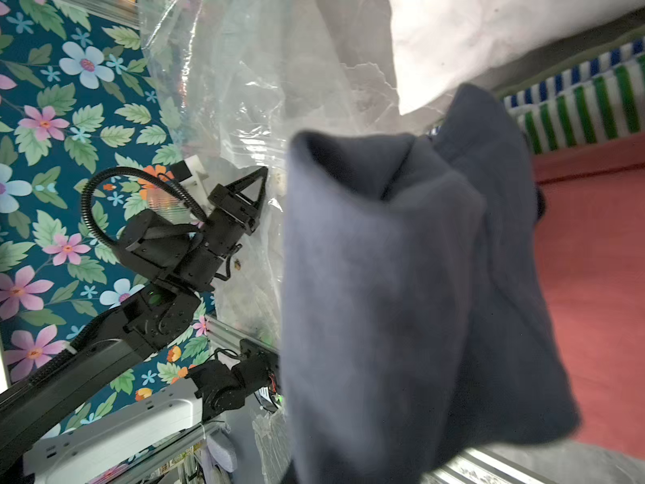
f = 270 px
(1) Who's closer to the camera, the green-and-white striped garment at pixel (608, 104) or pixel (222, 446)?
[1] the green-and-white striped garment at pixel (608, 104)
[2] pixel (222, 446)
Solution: 1
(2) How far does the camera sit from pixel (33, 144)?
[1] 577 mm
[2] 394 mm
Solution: 1
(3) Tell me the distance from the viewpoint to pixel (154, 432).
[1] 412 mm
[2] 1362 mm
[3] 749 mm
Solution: 1
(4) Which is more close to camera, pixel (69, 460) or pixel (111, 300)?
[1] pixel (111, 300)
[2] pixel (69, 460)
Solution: 2
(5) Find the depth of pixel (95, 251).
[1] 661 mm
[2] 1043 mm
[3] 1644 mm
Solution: 1
